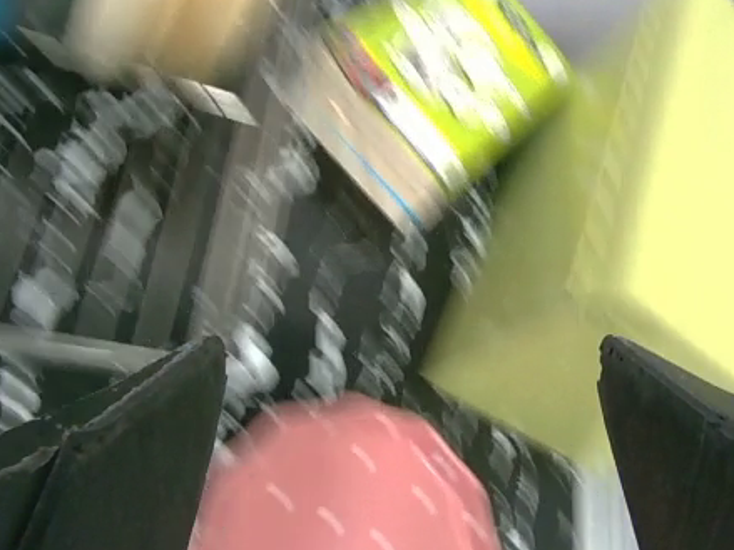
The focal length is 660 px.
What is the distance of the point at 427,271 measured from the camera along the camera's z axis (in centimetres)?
49.5

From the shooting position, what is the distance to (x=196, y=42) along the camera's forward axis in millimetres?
367

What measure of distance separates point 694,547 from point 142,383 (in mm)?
93

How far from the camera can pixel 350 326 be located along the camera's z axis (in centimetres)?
45.7

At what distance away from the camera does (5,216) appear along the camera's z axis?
40.2cm

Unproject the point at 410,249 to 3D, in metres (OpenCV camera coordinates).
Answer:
(0.033, -0.019, 0.496)

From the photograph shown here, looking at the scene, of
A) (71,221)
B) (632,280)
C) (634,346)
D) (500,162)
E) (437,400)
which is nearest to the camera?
(634,346)

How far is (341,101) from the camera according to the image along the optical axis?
460 mm

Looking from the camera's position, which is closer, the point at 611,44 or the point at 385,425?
the point at 385,425

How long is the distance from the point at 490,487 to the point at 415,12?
0.348 metres

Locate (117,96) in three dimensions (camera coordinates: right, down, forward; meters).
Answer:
(-0.168, -0.121, 0.454)

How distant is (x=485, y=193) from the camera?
54.2 centimetres

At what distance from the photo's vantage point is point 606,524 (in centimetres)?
47.7

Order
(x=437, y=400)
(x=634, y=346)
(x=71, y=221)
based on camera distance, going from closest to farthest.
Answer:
(x=634, y=346) < (x=71, y=221) < (x=437, y=400)

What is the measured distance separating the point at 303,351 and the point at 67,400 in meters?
0.141

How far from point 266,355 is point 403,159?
0.161 metres

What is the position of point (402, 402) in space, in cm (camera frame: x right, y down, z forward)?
(2.5, 8.7, 45.1)

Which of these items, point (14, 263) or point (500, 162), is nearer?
point (14, 263)

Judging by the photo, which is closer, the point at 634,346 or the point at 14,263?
the point at 634,346

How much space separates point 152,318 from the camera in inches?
16.20

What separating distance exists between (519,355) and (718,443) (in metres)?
0.301

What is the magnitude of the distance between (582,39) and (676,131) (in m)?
0.306

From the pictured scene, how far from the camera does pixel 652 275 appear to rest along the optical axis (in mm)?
306
